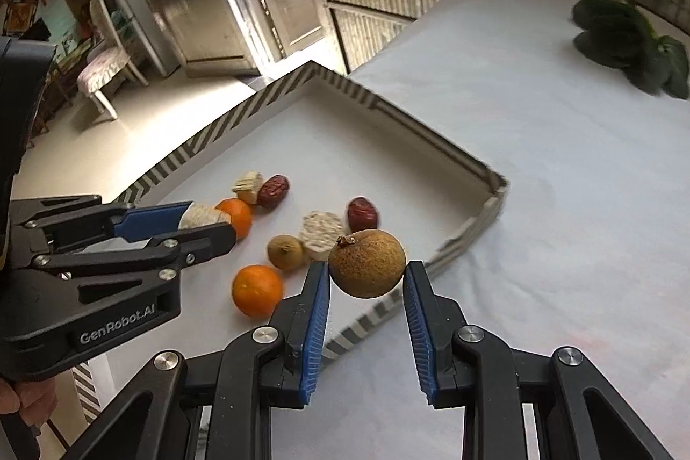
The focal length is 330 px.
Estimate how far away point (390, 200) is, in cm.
22.9
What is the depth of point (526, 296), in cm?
17.2
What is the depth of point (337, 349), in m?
0.160
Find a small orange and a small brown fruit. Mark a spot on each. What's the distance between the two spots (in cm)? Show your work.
Small orange: at (257, 285), depth ≈ 18.3 cm
Small brown fruit: at (284, 248), depth ≈ 20.0 cm
Offset in the image plane ≈ 2.4 cm
Depth offset = 20.0 − 18.3 = 1.7 cm
Total distance = √(offset in the image plane² + depth offset²) = √(2.4² + 1.7²) = 2.9 cm
